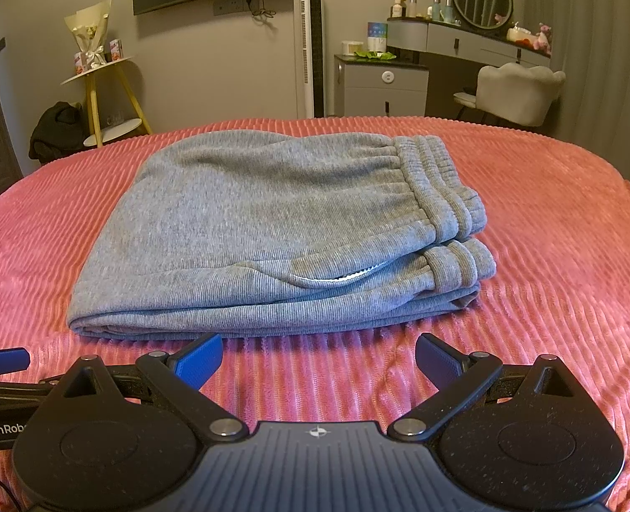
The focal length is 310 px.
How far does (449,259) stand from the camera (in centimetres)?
21.8

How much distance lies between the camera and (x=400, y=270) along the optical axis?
226 mm

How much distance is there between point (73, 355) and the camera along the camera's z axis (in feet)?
0.647

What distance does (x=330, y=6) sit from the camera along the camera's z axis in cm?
130.0

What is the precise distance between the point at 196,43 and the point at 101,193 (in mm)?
1594

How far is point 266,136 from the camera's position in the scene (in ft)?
1.120

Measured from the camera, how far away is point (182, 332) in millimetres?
211

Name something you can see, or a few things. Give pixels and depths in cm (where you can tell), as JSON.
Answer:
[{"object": "dark bag", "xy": [57, 128]}, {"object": "yellow-legged side table", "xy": [95, 111], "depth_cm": 122.2}, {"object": "round mirror", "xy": [481, 0]}, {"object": "pink ribbed bedspread", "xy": [556, 247], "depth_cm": 28.1}, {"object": "grey cabinet", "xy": [381, 85], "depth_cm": 129.7}, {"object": "pale chair", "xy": [519, 89], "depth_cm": 105.2}]

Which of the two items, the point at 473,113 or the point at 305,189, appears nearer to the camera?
the point at 305,189

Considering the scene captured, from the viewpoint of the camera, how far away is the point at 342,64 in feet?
4.174

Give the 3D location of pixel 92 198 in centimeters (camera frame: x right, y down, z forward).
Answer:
(-34.0, -9.0, 38.6)

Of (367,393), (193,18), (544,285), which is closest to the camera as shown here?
(367,393)

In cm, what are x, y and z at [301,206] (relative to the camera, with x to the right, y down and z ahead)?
(-1.2, -4.3, 27.1)

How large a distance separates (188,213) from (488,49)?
1651mm

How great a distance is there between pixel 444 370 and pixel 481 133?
0.617m

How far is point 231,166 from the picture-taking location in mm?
317

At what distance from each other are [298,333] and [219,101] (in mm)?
1858

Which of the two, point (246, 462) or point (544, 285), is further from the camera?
point (544, 285)
